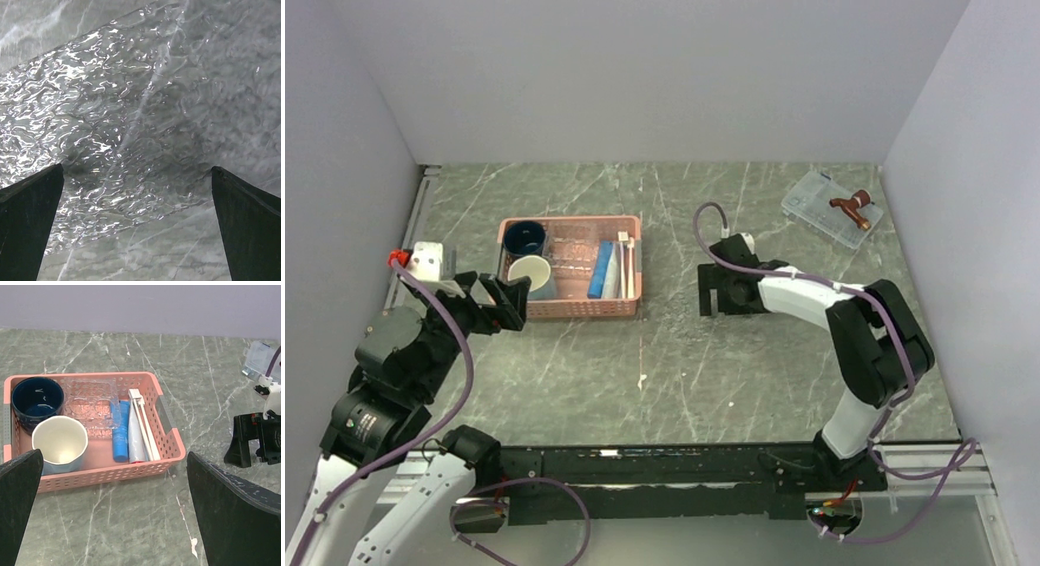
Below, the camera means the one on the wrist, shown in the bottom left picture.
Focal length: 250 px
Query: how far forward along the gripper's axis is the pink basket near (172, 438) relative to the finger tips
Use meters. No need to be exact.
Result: 0.20 m
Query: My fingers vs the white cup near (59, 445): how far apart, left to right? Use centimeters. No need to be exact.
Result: 10 cm to the left
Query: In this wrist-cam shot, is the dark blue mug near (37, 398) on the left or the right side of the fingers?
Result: left
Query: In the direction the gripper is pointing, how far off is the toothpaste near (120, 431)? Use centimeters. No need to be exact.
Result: 23 cm
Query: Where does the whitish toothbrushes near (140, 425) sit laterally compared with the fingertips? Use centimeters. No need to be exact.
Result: 4 cm to the right
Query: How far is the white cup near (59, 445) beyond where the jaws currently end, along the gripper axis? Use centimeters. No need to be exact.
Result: 15 cm
